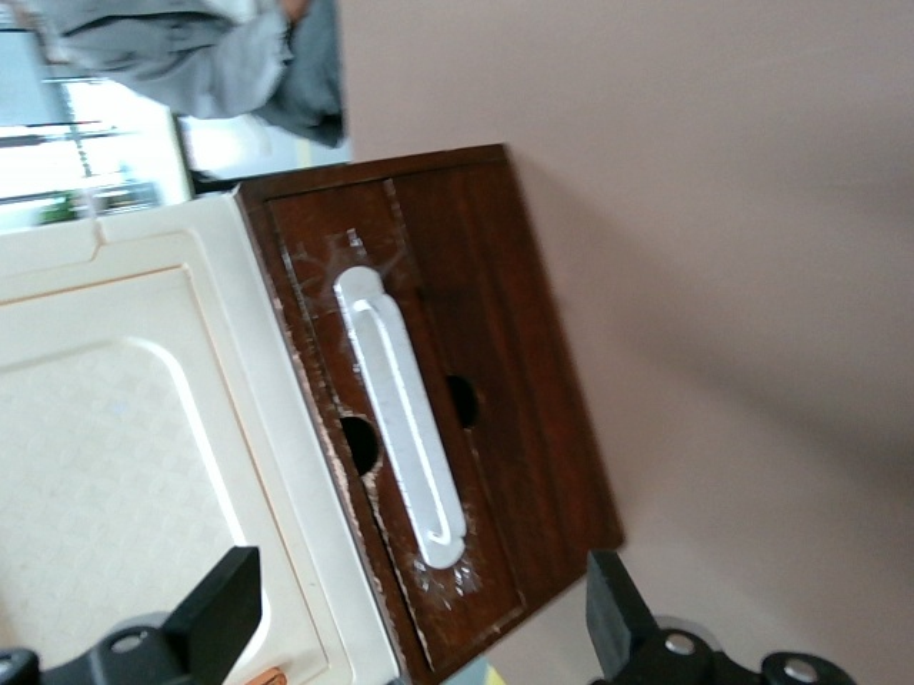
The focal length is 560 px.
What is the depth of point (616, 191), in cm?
37.0
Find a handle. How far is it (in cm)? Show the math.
Location: (373, 317)
Opposite edges: (356, 267), (453, 563)
Size in the image = sqrt((453 - 356)^2 + (563 - 267)^2) = 311 px
Real size: about 21.4 cm
Depth = focal length * real size / size in the image = 560 * 21.4 / 311 = 38.5 cm
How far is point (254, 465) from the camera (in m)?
0.340
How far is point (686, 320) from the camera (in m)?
0.361
